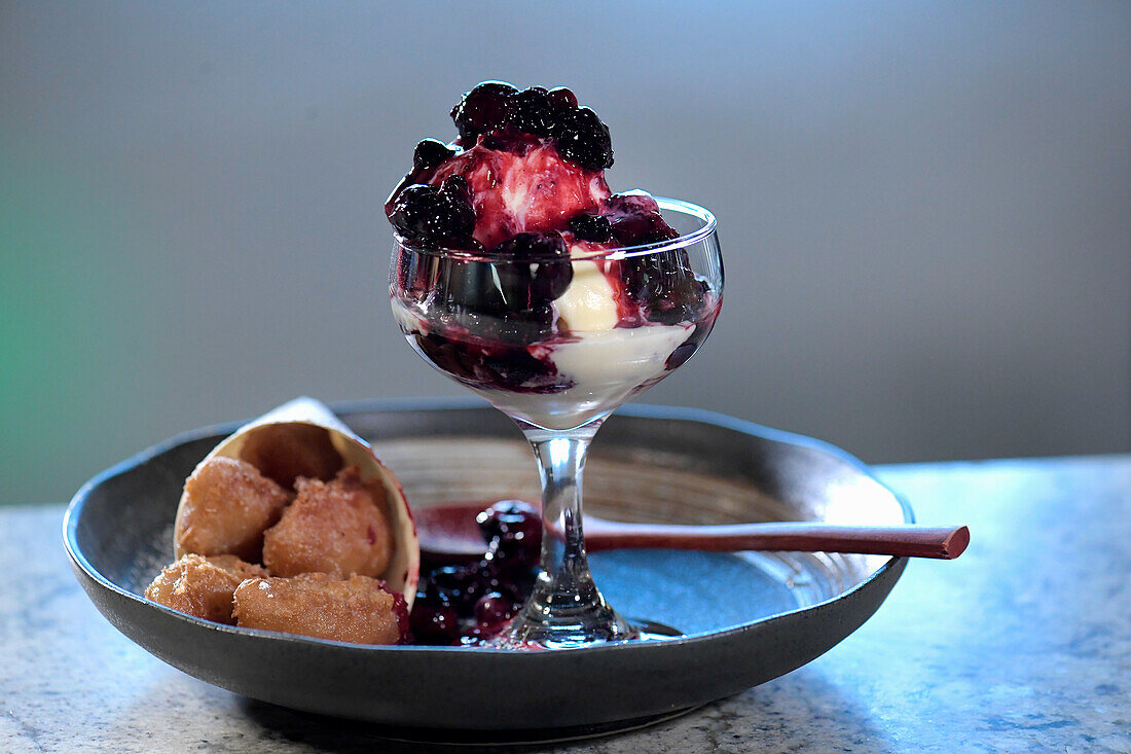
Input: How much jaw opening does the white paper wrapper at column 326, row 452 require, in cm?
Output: 6.3
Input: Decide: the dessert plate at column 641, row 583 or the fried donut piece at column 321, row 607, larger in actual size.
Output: dessert plate
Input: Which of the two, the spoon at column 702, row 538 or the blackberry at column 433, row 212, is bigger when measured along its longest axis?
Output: spoon
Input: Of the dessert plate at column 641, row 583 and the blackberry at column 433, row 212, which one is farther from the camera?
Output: dessert plate
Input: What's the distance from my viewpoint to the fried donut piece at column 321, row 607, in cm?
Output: 52.1
